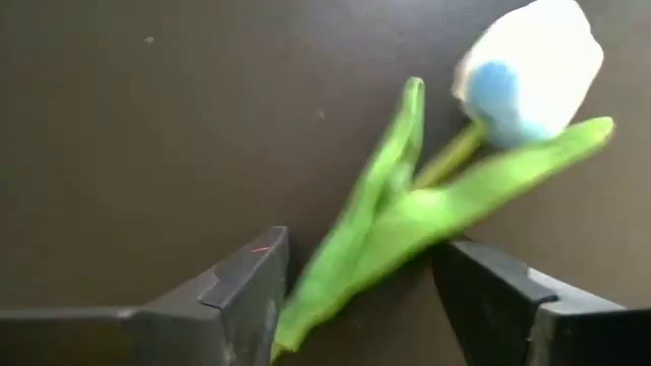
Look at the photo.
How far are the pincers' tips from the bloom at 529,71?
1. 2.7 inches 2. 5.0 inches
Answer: 1
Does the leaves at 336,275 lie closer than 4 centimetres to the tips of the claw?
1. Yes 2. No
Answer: 1
